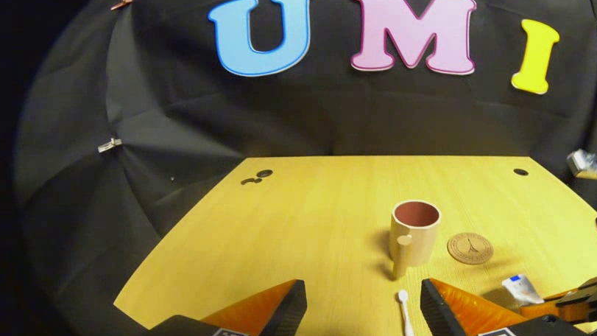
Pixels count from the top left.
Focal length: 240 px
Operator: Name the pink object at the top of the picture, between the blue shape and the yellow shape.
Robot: A letter M.
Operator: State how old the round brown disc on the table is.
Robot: Can't tell from the photo.
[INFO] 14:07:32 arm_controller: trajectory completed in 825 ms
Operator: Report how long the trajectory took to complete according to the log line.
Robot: The trajectory took 825 ms to complete.
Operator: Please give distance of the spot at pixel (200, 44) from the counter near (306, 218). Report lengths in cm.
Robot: 66.9 centimeters
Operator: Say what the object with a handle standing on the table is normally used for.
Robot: It is normally used for holding drinks such as coffee or tea.
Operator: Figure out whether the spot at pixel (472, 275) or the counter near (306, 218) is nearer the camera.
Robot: the spot at pixel (472, 275)
